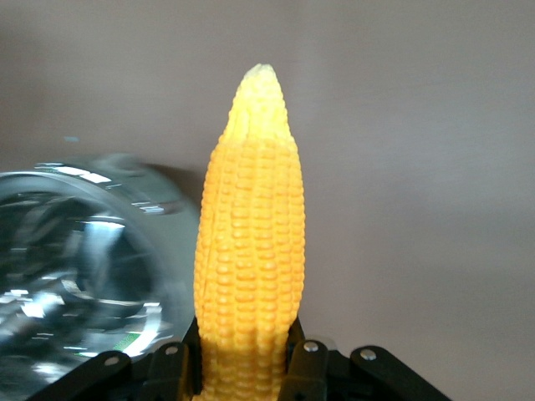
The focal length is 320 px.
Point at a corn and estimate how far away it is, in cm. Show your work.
Location: (249, 254)
Opposite edges: (199, 232), (303, 233)
Apparent size = √((303 − 199)² + (233 − 232)²) = 104 px
Actual size ≈ 4.2 cm
Depth = focal length × actual size / apparent size = 320 × 4.2 / 104 = 12.9 cm
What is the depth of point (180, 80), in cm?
36.3
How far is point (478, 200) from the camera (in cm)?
35.3
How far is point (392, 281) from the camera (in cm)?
37.1
